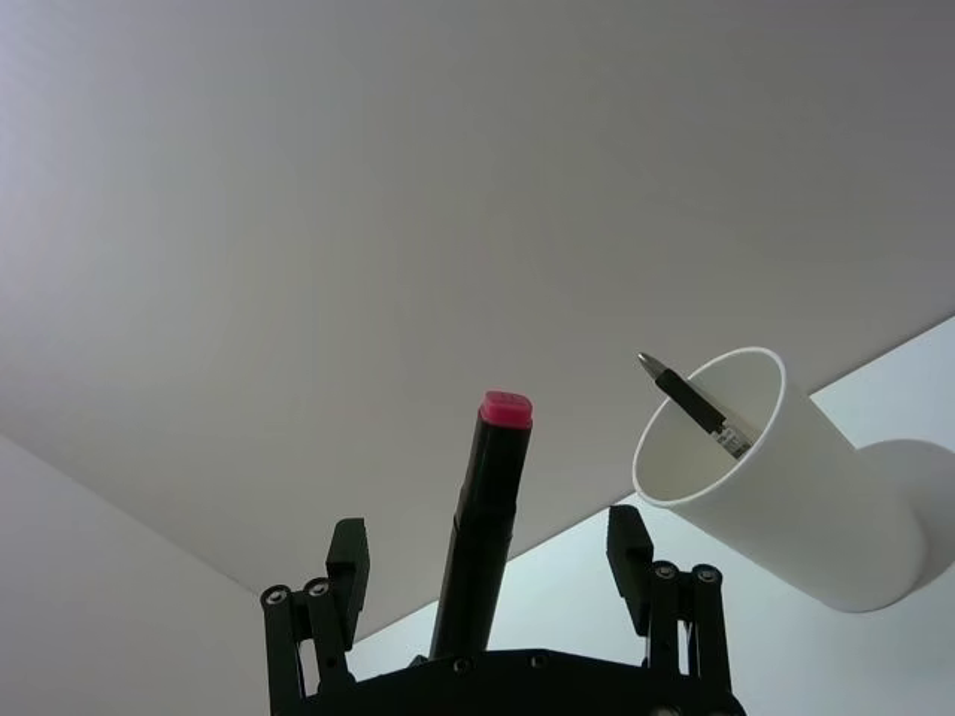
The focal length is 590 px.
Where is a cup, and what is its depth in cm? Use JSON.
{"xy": [808, 507], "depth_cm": 24.2}
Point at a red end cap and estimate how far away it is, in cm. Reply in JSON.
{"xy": [502, 409], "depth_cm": 15.0}
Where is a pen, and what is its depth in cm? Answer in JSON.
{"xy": [734, 440], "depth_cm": 29.1}
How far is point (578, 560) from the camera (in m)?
0.51
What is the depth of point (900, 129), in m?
0.30
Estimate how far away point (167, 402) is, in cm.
62.8
